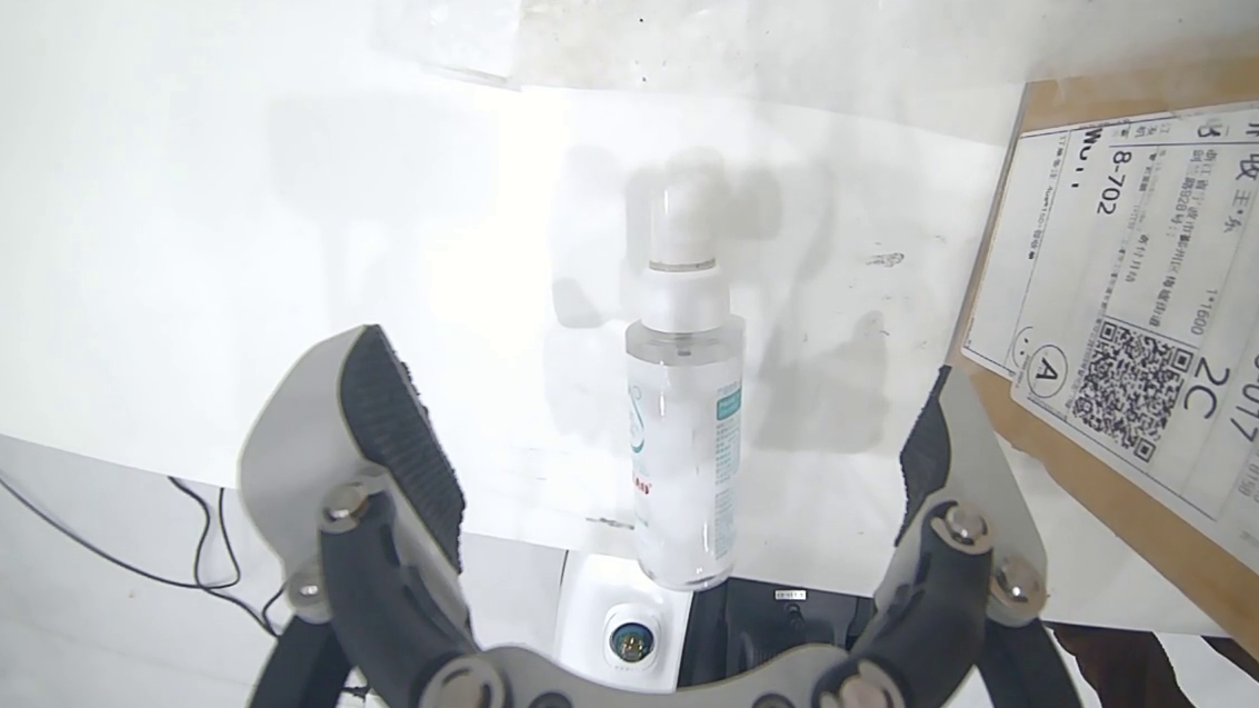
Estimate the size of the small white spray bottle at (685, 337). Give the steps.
Physical size: about 14.5 cm
Edge pixels: (685, 177), (685, 588)
Apparent size = 588 - 177 = 411 px
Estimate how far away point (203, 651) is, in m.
1.038
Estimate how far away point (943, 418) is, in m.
0.109
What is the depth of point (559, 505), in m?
0.223
